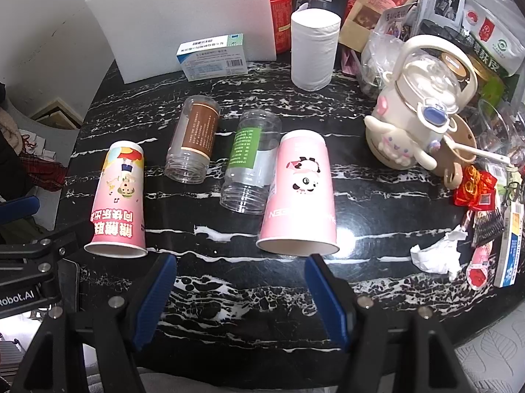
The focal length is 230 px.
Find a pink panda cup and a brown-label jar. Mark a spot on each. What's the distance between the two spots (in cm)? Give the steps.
Pink panda cup: at (302, 192), depth ≈ 21.4 cm
Brown-label jar: at (193, 139), depth ≈ 28.1 cm
Difference in the image plane ≈ 13.8 cm
Depth difference = 28.1 - 21.4 = 6.7 cm
Total distance = √(difference in the image plane² + depth difference²) = √(13.8² + 6.7²) = 15.3 cm
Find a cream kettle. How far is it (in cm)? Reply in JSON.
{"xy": [421, 111], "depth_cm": 15.5}
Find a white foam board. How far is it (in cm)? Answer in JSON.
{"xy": [182, 16], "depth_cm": 29.9}
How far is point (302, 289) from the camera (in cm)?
25.4
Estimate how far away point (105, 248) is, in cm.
28.0
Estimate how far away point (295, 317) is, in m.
0.244
